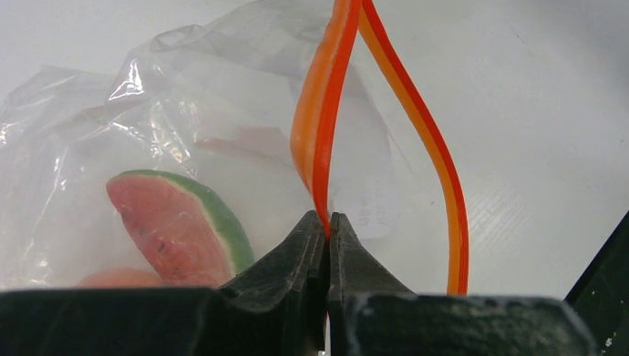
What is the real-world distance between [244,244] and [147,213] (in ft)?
0.25

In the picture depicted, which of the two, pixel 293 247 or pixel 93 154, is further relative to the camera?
pixel 93 154

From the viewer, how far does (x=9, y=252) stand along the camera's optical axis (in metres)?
0.29

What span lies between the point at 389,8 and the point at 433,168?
0.18 meters

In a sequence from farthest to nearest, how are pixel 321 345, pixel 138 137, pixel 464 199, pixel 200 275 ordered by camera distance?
pixel 464 199 > pixel 138 137 > pixel 200 275 > pixel 321 345

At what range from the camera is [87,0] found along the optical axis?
1.181 feet

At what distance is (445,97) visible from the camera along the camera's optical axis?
1.277 feet

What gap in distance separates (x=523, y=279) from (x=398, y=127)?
0.18 m

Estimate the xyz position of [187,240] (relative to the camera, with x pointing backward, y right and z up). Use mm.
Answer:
(-301, -94, -47)

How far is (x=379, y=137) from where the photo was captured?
363mm

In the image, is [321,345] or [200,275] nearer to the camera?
[321,345]

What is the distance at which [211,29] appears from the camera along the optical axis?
369 mm

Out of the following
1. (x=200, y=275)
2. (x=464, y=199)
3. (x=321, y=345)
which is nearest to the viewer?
(x=321, y=345)

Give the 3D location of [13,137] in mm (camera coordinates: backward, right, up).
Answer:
(-311, -225, 31)

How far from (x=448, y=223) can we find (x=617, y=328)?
0.18 m

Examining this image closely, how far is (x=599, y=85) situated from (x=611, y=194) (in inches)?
5.28

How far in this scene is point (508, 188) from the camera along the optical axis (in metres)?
0.37

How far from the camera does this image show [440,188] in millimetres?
357

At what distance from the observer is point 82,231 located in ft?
0.98

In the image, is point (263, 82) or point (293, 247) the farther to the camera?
point (263, 82)

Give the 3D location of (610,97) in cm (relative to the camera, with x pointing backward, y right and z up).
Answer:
(-42.6, 34.0, 9.2)

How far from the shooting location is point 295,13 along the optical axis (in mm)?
388

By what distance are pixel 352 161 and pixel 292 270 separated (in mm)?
267
